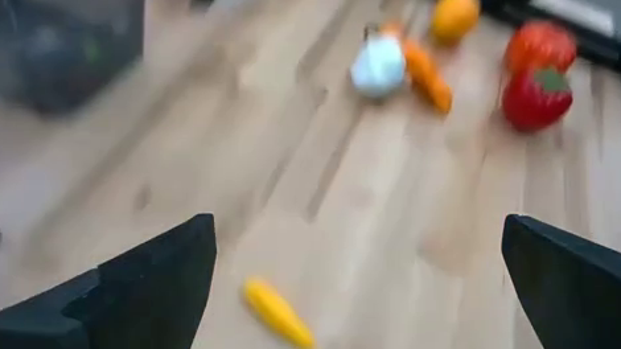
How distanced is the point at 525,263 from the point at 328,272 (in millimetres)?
241

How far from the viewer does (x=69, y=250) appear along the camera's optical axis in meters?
0.30

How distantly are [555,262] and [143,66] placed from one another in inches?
16.08

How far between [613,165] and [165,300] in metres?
0.54

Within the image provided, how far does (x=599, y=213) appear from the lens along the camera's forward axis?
0.42 metres

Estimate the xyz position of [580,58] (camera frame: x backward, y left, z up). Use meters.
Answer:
(-0.597, -0.392, 0.168)

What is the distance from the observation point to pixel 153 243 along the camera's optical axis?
0.291 ft

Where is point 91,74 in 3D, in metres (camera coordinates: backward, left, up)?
(-0.353, 0.180, 0.082)

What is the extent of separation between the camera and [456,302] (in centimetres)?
33.7

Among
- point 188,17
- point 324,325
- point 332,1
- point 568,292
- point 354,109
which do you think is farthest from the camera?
point 332,1

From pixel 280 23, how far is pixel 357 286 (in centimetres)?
32.0

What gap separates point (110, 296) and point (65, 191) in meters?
0.30

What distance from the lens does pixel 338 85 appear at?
454mm

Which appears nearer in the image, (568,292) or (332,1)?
(568,292)

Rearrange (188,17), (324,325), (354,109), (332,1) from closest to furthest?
1. (324,325)
2. (354,109)
3. (188,17)
4. (332,1)

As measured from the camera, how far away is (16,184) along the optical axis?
12.60 inches

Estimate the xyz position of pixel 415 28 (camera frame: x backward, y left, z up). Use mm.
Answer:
(-551, -139, 193)

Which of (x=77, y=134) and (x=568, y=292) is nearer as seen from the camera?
(x=568, y=292)

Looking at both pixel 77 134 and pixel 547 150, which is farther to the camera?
pixel 547 150

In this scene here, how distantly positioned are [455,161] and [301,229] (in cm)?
18.0

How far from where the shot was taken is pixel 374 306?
0.32 metres

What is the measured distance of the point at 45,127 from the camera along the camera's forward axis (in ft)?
1.15

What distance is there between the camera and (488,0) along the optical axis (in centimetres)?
59.5
